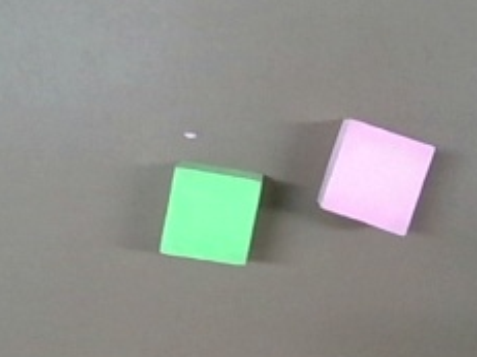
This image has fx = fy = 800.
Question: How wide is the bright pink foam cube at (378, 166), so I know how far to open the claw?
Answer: The estimated width of the bright pink foam cube at (378, 166) is 64 millimeters.

